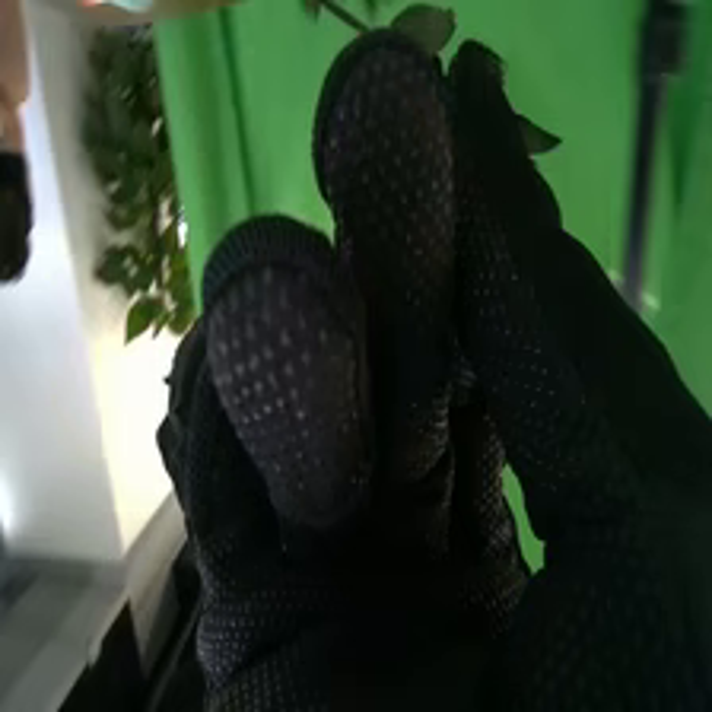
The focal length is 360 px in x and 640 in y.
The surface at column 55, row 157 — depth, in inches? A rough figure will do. 92 in from the camera.
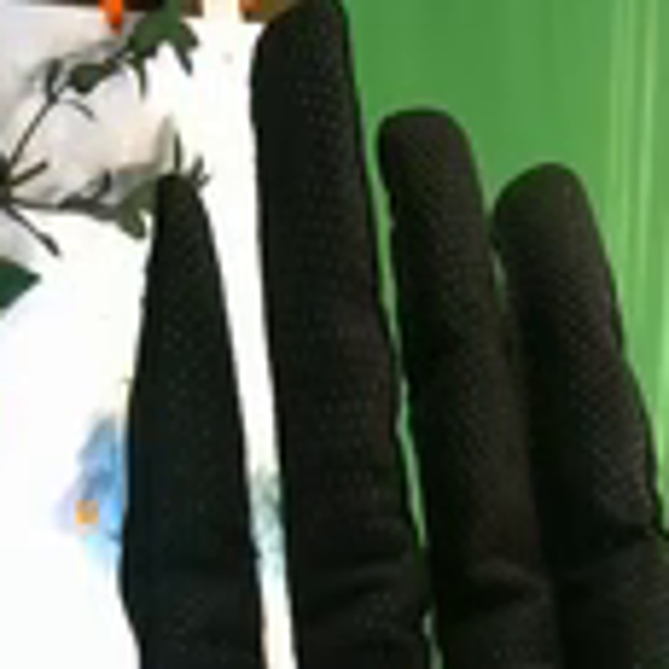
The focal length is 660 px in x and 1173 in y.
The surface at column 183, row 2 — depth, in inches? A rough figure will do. 13 in from the camera.
